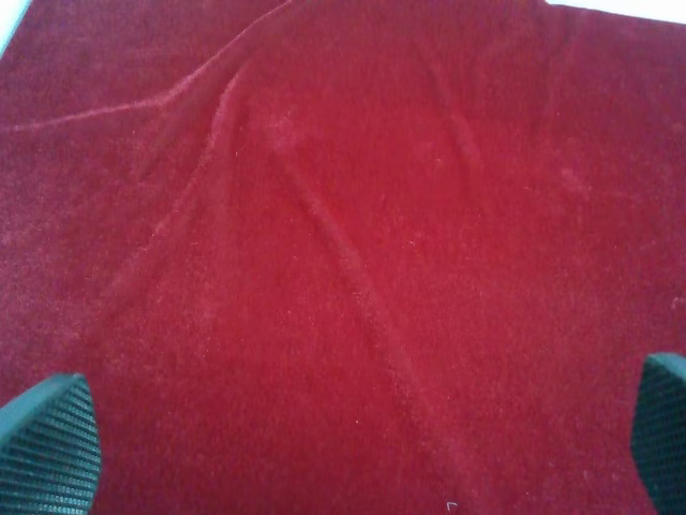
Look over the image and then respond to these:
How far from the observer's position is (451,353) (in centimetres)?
40.2

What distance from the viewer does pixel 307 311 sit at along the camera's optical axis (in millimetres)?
404

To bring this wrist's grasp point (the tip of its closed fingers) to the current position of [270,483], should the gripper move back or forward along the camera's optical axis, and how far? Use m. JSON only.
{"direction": "forward", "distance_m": 0.226}

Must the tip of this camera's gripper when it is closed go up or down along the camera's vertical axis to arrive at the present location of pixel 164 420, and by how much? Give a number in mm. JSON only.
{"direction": "down", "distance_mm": 60}

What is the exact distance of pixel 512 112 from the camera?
20.74 inches

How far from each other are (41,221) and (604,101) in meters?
0.44

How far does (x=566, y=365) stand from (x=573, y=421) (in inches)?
1.40

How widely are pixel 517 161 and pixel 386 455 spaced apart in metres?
0.25

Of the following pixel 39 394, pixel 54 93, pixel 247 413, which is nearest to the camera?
pixel 39 394

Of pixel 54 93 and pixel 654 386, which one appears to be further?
pixel 54 93

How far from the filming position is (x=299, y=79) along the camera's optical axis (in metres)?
0.52

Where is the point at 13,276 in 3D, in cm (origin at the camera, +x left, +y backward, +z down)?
(19.9, -39.5, 1.0)

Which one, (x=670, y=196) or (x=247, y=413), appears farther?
(x=670, y=196)

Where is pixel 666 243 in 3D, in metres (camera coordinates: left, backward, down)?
(-0.229, -0.472, -0.011)

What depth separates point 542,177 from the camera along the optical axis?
49.2 centimetres

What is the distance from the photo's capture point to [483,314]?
1.378ft

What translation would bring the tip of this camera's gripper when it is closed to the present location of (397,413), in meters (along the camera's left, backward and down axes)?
(-0.025, -0.256, 0.061)

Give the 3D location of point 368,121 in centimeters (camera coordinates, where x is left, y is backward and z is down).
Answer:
(-1.7, -50.1, -10.5)

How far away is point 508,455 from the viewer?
0.37 meters

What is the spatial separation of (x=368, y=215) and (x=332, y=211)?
0.03m

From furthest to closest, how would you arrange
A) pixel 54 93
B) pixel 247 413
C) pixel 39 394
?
1. pixel 54 93
2. pixel 247 413
3. pixel 39 394

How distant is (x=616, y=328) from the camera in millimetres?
428

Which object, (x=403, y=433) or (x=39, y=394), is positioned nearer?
(x=39, y=394)

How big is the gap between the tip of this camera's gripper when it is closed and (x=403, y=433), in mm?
262

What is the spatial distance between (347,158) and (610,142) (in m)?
0.21

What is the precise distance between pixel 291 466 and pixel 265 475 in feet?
0.05

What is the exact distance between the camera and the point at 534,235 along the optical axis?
0.46 m
